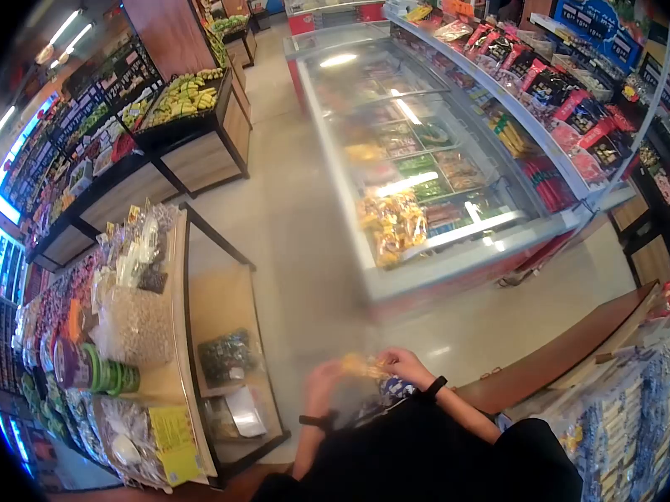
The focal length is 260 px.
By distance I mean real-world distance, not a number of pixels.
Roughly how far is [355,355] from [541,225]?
0.844 m

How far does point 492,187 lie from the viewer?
3.239 feet

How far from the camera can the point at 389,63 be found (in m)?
1.626

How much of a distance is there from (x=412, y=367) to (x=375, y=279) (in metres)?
0.343

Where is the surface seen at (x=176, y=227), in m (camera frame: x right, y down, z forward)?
(-0.698, -0.101, 0.972)

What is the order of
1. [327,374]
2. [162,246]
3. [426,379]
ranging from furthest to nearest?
[162,246]
[327,374]
[426,379]

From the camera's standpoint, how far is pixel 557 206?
71.2 centimetres

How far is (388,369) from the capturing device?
21.51 inches

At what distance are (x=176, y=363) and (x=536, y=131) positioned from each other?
4.971 feet

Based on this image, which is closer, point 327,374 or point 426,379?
point 426,379

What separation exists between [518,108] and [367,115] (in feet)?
2.837

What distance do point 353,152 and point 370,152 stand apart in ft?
0.280

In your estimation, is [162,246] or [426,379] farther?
[162,246]

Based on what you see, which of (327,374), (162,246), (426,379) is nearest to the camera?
(426,379)

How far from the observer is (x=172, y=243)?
36.82 inches

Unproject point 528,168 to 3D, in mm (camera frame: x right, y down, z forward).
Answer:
(756, -329, 764)

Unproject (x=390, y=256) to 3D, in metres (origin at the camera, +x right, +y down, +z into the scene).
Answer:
(0.177, 0.019, 0.806)

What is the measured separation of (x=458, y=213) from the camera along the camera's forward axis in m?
0.978

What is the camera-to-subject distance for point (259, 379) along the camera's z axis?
4.220 ft

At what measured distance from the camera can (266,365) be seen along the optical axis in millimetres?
1369

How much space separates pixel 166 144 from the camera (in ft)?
4.958

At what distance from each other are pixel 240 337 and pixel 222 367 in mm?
219
